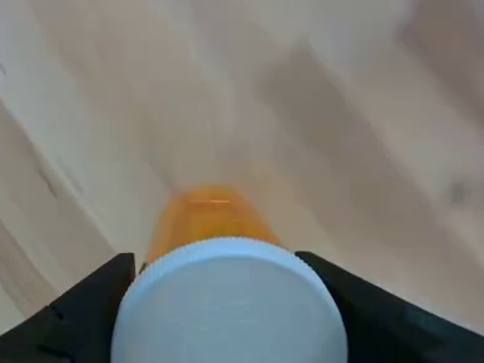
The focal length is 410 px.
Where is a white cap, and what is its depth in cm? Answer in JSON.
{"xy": [229, 338], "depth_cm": 7.3}
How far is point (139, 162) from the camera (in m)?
0.203
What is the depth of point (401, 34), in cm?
16.9
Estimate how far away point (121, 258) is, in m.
0.100
